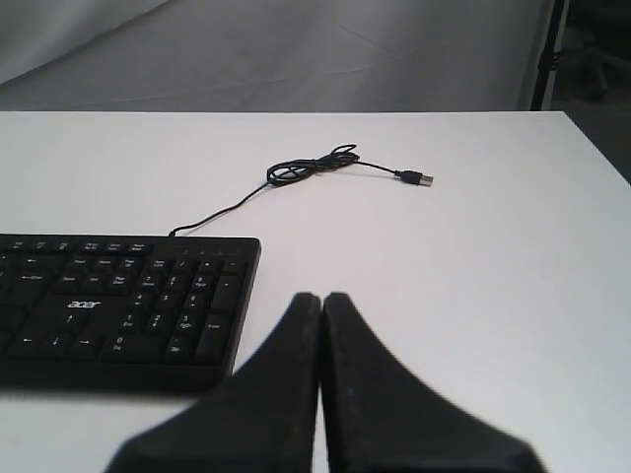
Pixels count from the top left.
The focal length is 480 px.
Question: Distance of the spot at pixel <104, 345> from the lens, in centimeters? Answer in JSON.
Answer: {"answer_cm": 31.2}

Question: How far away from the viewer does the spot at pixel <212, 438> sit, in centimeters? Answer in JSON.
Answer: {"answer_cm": 5.6}

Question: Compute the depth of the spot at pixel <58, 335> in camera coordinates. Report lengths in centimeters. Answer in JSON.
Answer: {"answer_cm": 31.9}

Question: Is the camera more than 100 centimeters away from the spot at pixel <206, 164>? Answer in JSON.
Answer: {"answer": false}

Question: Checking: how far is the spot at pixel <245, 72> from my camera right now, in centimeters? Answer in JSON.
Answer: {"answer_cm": 110.7}

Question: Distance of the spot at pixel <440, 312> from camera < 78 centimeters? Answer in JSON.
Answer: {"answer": true}

